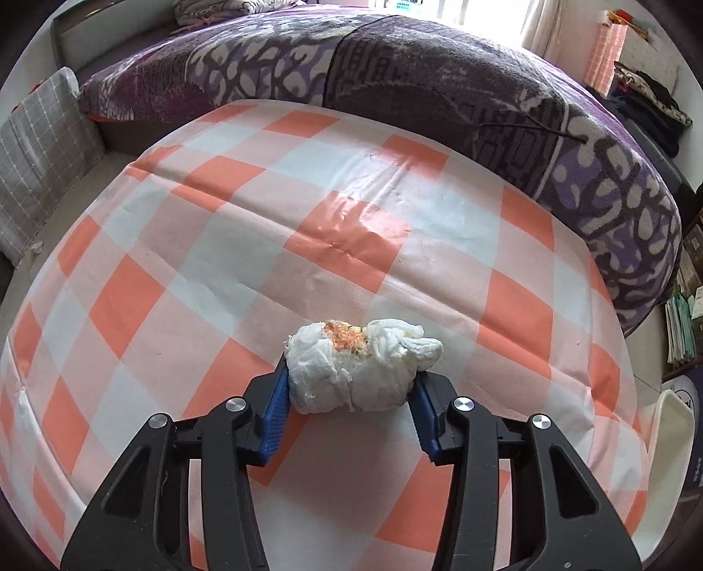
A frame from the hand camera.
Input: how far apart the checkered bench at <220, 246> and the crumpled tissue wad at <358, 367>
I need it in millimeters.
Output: 109 millimeters
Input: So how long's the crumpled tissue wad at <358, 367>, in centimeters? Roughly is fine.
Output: 5 centimeters
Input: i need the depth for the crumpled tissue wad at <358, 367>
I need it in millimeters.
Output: 92 millimeters
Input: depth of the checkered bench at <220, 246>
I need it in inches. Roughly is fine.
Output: 6 inches
